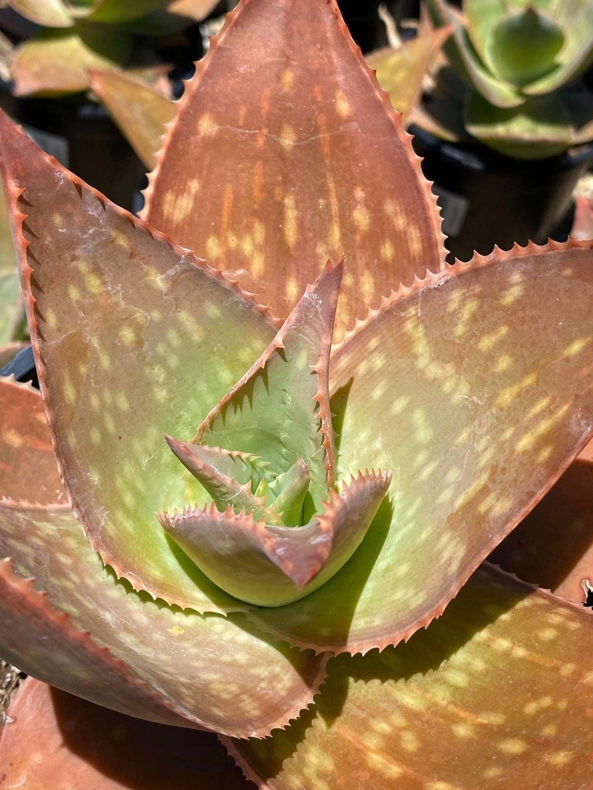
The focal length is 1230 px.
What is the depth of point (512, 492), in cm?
30.3
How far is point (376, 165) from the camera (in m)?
0.355
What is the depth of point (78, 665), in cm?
26.7
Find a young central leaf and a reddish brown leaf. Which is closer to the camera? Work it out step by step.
Young central leaf: at (288, 397), depth ≈ 32.0 cm
Reddish brown leaf: at (278, 547), depth ≈ 27.2 cm
Depths: 27.2 < 32.0
Closer: reddish brown leaf
